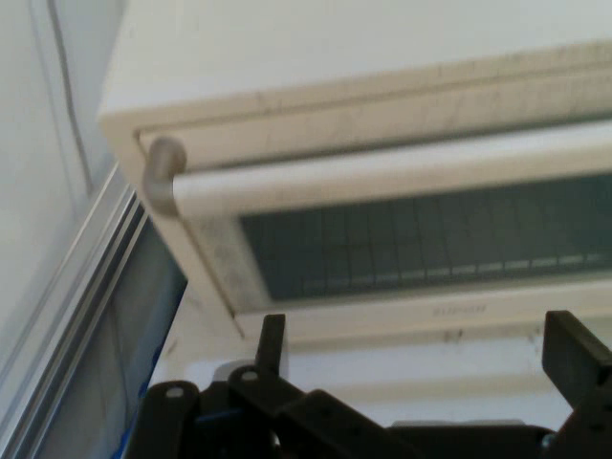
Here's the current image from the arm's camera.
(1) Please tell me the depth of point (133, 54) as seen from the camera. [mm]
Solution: Approximately 368mm.
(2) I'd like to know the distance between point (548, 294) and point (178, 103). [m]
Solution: Approximately 0.29m.
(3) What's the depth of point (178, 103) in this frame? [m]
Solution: Close to 0.33m.
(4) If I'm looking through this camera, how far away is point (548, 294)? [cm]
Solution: The camera is 42cm from point (548, 294).
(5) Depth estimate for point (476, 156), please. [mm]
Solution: Maybe 292mm.
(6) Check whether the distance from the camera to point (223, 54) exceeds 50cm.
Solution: no
